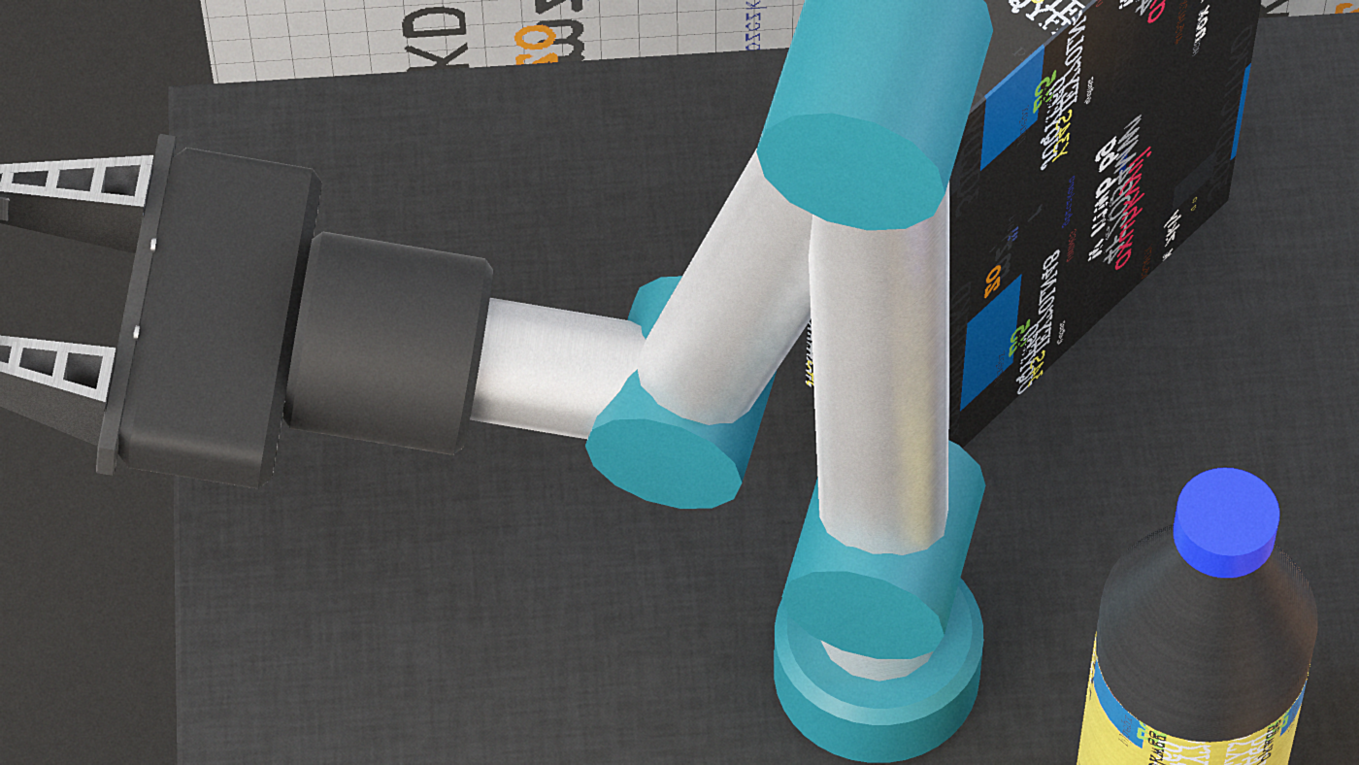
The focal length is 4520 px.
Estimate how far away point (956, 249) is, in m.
1.459
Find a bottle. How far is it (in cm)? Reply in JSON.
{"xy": [1202, 637], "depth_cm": 135.2}
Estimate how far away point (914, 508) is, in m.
1.405
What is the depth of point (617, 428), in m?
1.472
